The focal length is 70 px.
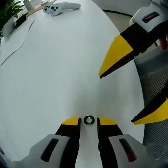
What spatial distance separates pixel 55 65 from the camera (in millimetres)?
148

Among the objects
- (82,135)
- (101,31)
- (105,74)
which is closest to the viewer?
(105,74)

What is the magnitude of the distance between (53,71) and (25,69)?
9.7 centimetres

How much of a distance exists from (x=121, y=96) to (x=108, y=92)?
28mm

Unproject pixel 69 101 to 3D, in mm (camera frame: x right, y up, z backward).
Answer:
(-28, -31, -134)

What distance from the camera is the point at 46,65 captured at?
150mm

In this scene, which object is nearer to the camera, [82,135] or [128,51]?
[128,51]

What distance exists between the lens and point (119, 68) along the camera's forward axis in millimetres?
139

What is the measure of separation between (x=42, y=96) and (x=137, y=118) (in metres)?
0.167

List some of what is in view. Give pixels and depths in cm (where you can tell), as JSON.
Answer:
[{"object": "potted plant", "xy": [3, 19]}, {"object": "white table", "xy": [52, 80], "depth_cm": 14.3}, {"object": "small dark metal washer", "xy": [89, 120], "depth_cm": 12.5}, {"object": "white game controller", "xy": [59, 7]}]

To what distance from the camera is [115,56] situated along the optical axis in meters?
0.062

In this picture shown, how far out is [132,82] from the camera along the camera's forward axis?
0.433 feet

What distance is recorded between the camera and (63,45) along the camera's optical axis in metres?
0.157

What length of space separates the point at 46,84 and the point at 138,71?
8.12 inches

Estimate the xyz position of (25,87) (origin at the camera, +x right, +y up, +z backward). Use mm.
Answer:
(-150, -9, -145)

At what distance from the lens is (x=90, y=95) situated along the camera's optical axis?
13.3 centimetres

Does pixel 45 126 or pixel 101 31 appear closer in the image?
pixel 45 126

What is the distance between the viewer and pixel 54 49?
0.156 m
